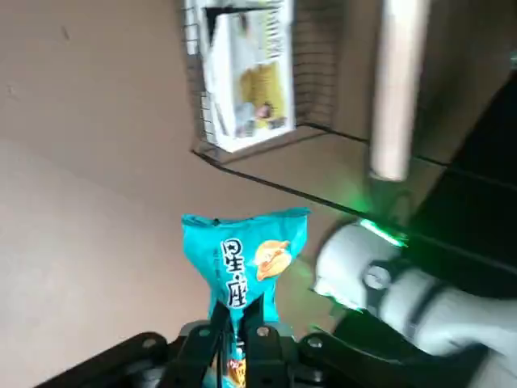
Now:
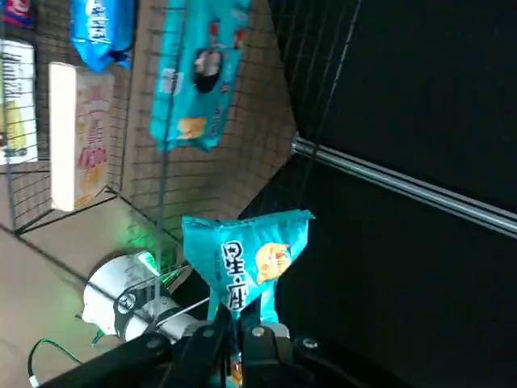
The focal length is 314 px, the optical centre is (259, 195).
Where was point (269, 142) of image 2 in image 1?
[487, 62]
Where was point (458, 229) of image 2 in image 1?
out of view
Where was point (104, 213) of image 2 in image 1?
[331, 181]
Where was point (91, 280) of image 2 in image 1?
[323, 253]
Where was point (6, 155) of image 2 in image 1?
[271, 128]
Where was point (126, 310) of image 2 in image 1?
[379, 285]
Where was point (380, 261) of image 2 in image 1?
out of view
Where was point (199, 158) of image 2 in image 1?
[416, 99]
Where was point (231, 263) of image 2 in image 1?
moved
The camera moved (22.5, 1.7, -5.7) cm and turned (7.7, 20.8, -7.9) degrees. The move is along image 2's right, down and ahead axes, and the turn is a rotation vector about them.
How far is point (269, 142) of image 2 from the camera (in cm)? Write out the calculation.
Same point in image 1: (487, 62)
Lens distortion: small
With the camera's turn undone = (487, 62) rotated by (-7.7, -20.8, 7.9) degrees = (349, 146)
Shift in x = 349 - 269 = 80 px
Pixels from centre = 349 - 259 = 90 px
Depth = (focal length * move right - pixels from centre * move ahead) / shift = (314 * 22.5 - 90 * (-5.7)) / 80 = (7065 - (-513)) / 80 = 7578 / 80 = 94.7 cm
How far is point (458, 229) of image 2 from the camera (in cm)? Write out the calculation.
Same point in image 1: out of view, so can't triangulate
Estimated depth ~ 75.9 cm
